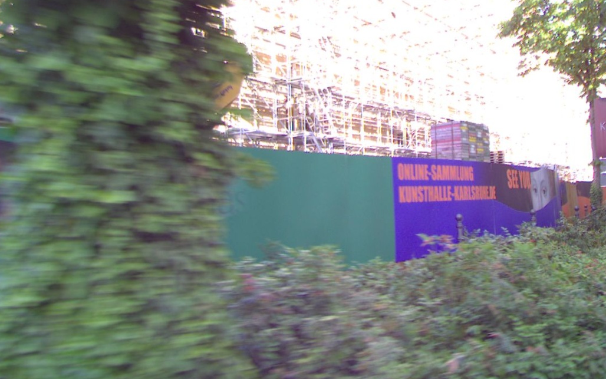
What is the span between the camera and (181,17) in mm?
2320

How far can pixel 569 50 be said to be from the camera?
2059 centimetres

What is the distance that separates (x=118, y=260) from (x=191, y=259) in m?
0.73

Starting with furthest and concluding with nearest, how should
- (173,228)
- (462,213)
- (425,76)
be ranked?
(425,76) → (462,213) → (173,228)

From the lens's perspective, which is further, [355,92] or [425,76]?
[425,76]

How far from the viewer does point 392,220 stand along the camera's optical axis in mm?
8131

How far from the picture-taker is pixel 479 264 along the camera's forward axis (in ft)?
23.7

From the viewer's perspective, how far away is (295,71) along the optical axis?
26.1 metres

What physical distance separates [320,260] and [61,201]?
17.2ft

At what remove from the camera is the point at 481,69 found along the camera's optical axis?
3962 cm

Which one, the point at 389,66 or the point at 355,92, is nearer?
the point at 355,92

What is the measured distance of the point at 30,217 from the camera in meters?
2.04

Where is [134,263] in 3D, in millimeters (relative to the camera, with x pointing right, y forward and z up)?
(-1467, 5389, -629)

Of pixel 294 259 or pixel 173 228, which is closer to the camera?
pixel 173 228

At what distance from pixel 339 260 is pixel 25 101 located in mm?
4899

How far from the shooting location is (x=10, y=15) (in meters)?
2.05

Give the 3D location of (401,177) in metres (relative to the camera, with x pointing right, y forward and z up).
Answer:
(1.43, 8.33, 0.17)

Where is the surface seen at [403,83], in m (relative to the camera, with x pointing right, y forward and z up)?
(5.99, 34.01, 6.03)

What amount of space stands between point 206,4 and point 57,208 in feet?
3.22

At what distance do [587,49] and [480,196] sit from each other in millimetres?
11438

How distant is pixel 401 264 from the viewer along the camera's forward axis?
27.1ft

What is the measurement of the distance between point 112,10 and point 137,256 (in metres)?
3.63

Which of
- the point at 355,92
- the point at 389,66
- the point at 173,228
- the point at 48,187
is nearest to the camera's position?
the point at 48,187
